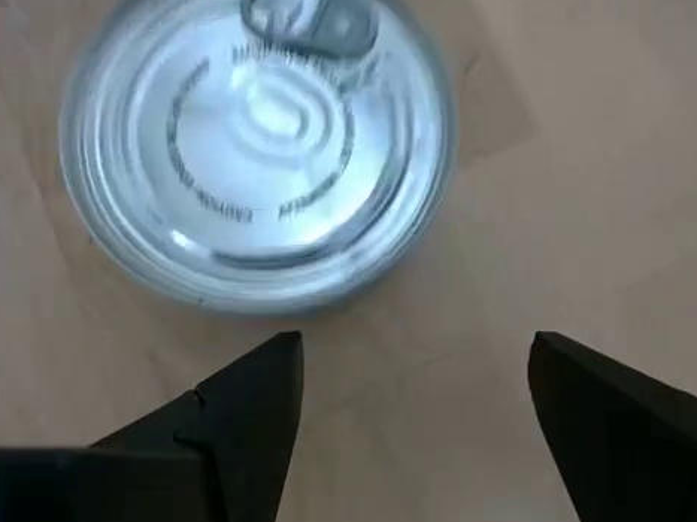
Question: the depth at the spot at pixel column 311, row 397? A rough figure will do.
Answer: 0.13 m.

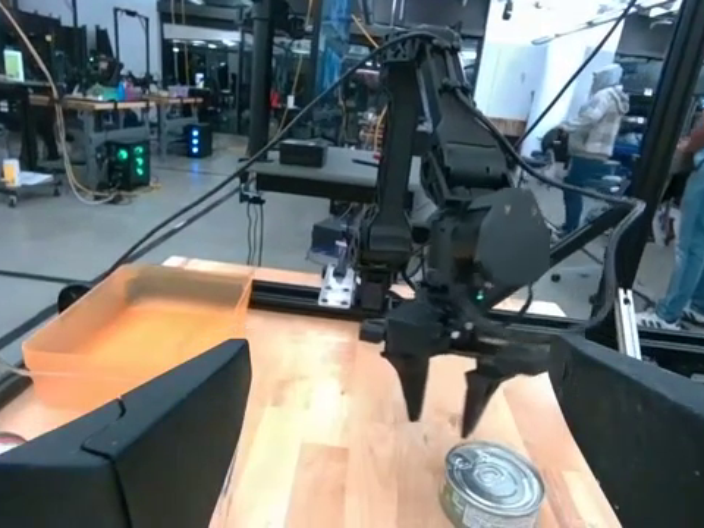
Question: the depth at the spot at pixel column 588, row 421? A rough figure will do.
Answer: 0.09 m.

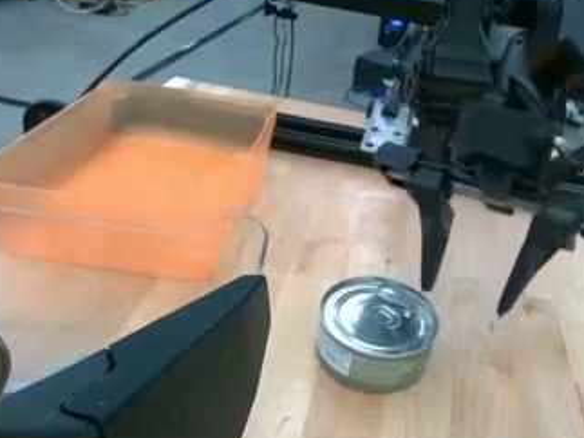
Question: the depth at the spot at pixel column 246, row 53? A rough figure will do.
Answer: 3.70 m.

